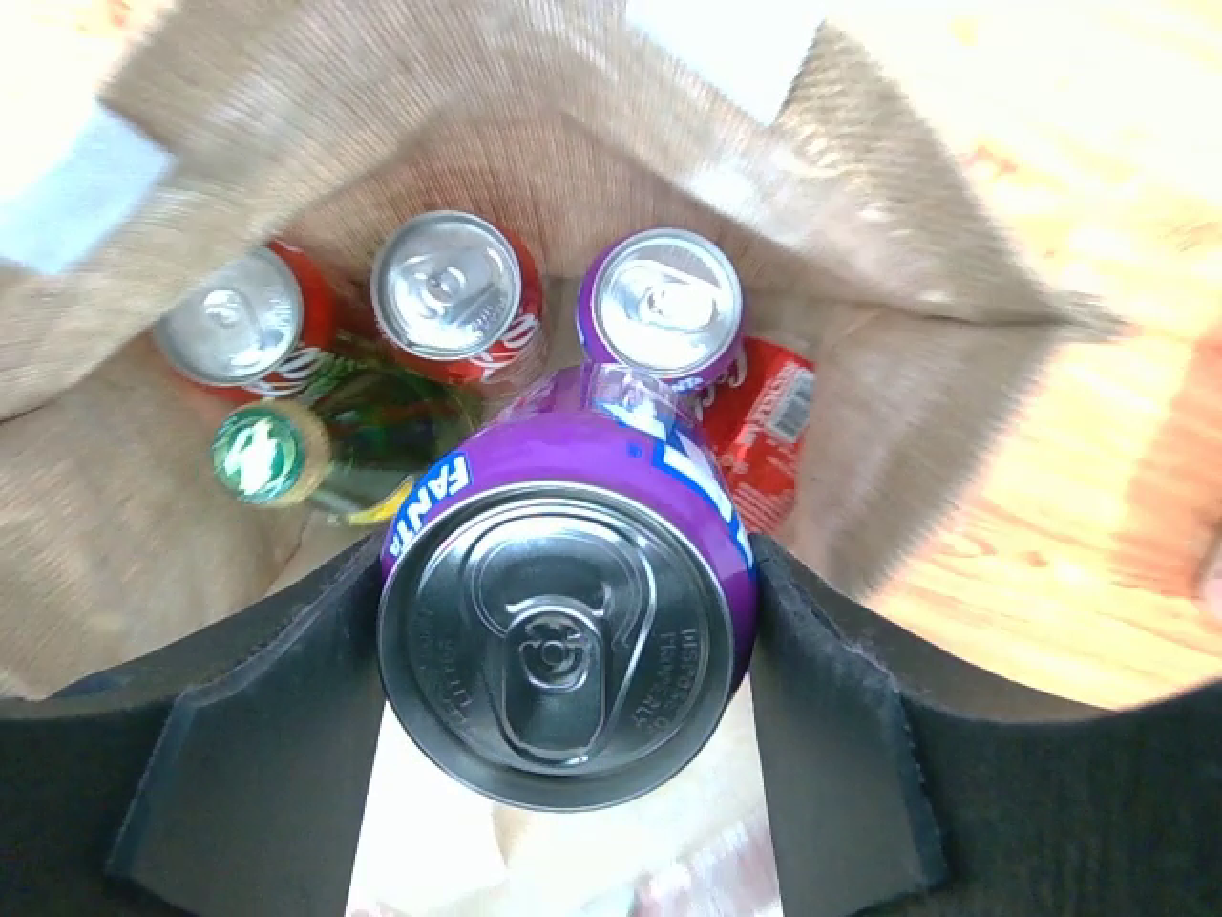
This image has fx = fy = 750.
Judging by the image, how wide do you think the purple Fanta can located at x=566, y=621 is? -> About 0.062 meters.
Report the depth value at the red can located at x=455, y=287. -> About 0.266 meters.
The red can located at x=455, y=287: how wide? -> About 0.062 meters.
